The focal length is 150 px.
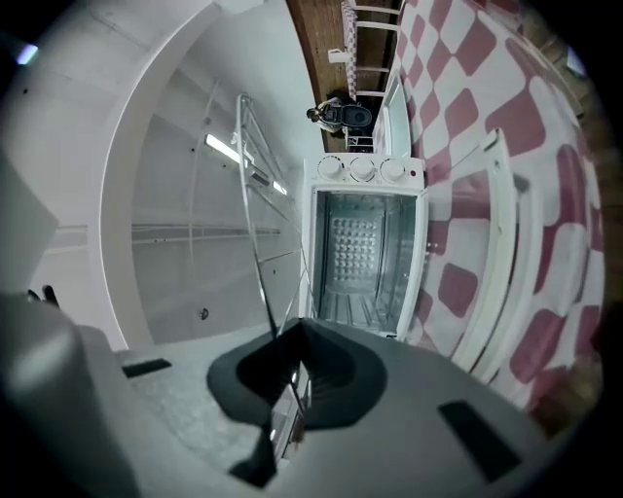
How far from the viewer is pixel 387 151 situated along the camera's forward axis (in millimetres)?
487

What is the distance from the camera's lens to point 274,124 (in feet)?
10.404

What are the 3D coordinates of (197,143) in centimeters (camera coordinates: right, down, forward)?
(-198.5, -197.0, 200.6)

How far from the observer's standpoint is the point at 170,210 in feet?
6.188

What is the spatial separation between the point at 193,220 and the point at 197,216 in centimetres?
12.2

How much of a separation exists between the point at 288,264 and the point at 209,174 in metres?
4.656

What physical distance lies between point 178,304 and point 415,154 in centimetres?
340.5

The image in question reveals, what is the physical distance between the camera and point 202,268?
2726 mm

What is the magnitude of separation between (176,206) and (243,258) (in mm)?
2435

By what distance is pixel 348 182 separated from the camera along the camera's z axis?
27.1 cm

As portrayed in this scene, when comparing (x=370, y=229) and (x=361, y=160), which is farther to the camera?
(x=370, y=229)

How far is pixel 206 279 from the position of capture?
283.8 centimetres

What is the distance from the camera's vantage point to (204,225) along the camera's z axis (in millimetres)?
2629

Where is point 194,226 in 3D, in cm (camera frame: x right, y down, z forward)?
(-206.3, -43.9, 236.6)

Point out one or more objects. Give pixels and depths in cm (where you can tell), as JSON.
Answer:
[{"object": "wire rack", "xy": [251, 184]}, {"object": "oven", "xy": [362, 243], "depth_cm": 49.8}]

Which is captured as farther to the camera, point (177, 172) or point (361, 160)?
point (177, 172)

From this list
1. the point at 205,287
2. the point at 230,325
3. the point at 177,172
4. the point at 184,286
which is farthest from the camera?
the point at 230,325

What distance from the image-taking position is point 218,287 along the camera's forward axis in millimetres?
3188
